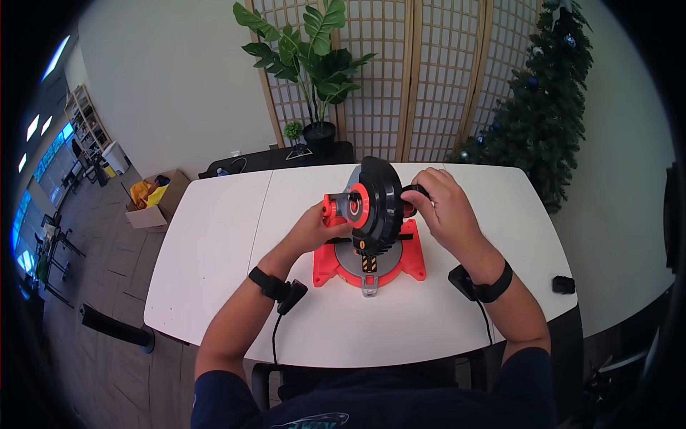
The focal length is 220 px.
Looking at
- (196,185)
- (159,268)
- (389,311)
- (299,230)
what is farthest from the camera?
(196,185)

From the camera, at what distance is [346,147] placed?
1.315 metres

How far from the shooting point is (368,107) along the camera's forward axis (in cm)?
113.7

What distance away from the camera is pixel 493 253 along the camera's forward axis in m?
0.247

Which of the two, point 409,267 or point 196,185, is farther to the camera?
point 196,185

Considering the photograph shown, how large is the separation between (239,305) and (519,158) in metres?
1.101

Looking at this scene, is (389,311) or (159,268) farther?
(159,268)

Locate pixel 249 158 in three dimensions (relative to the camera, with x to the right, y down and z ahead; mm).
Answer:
(-663, -400, 1336)

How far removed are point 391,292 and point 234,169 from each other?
1.151 metres

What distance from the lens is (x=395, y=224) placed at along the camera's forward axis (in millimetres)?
265

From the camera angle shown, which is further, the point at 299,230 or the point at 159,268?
the point at 159,268

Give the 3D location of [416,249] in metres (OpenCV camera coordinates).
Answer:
(0.154, 0.072, 0.475)

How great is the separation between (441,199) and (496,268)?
12.3cm

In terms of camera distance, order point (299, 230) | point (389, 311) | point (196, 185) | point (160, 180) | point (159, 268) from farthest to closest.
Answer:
1. point (160, 180)
2. point (196, 185)
3. point (159, 268)
4. point (389, 311)
5. point (299, 230)

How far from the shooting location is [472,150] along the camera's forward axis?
1.107 m

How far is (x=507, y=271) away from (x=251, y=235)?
60.1cm

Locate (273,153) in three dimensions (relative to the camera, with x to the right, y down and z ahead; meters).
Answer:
(-0.487, -0.426, 1.339)

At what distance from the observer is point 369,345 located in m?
0.396

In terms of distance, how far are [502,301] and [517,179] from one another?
62.2 centimetres

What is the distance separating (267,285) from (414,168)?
4.789 feet

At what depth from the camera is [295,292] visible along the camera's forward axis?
376mm

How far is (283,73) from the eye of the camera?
0.760 metres

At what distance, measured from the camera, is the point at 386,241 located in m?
0.273
